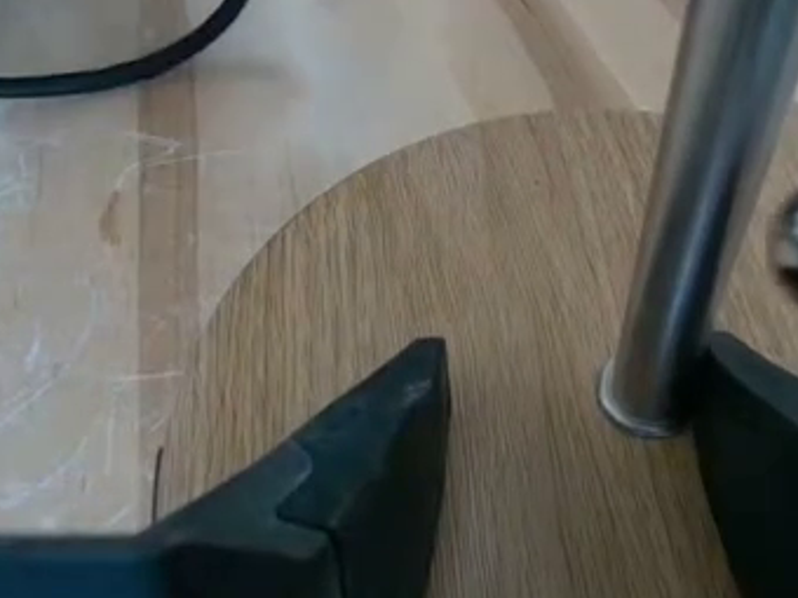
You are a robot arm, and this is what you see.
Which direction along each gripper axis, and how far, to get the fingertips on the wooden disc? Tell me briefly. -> That's 2 cm left, 0 cm up and 6 cm forward.
